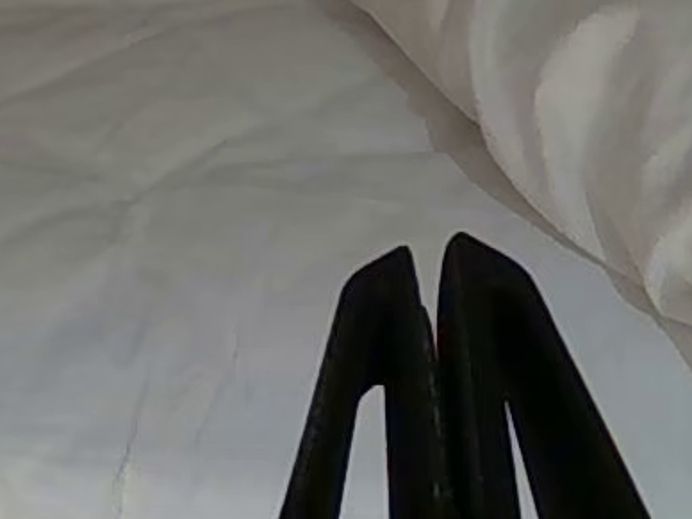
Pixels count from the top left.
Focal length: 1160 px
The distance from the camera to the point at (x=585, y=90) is 0.45 meters.
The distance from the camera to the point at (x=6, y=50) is 0.61 meters.
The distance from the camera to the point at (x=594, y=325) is 0.45 meters.
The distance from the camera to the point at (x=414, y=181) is 0.52 meters.
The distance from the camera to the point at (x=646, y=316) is 0.45 meters.
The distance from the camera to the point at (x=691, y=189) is 0.41 meters.
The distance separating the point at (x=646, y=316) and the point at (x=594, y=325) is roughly 0.02 meters.
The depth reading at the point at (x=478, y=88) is 0.49 meters.
